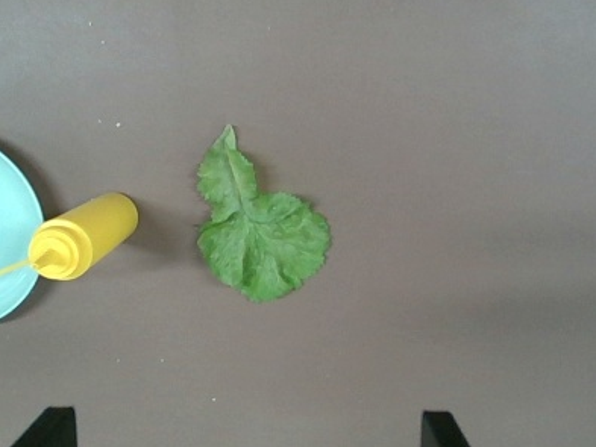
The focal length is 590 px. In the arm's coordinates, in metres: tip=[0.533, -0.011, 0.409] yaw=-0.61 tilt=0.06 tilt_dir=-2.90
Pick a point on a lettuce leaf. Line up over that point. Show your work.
Lettuce leaf: pixel (255, 226)
Spot straight below the gripper: (293, 208)
Gap right in the image: about -0.035 m
Gap up in the image: about -0.017 m
Image right, in the arm's axes = (cos(yaw), sin(yaw)) = (cos(-0.61), sin(-0.61)) = (0.820, -0.573)
Image up, in the arm's axes = (-sin(yaw), cos(yaw)) = (0.573, 0.820)
Move = gap right * image right + gap up * image up = -0.035 * (0.820, -0.573) + (-0.017) * (0.573, 0.820) = (-0.038, 0.006) m
Target = tip + move = (0.533, -0.011) + (-0.038, 0.006) = (0.495, -0.005) m
Distance to move = sqrt((-0.038)^2 + 0.006^2) = 0.038 m
Lined up already (within 0.02 m)? 0.038 >= 0.02, so no
